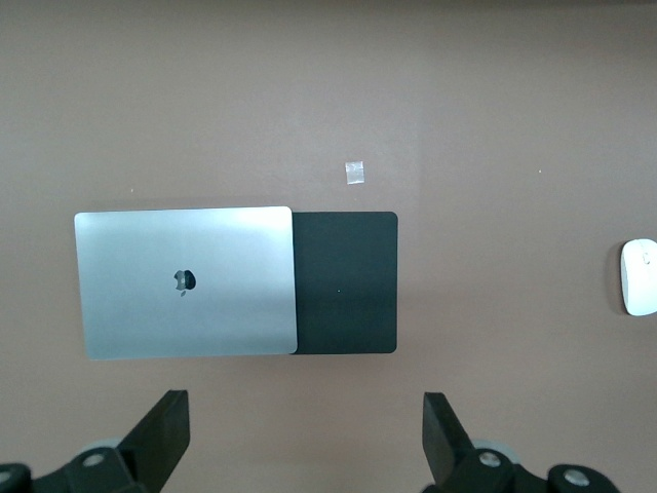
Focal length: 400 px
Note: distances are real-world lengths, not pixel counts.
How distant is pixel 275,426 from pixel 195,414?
12.1 centimetres
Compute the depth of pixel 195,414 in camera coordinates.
59.0 centimetres
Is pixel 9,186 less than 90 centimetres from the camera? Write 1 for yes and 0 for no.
1
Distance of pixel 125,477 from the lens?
10.0 centimetres
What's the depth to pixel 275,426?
59.4 centimetres
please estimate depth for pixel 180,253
55.3 centimetres
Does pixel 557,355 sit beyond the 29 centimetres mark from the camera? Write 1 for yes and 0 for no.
1
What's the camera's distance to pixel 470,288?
57.9 centimetres
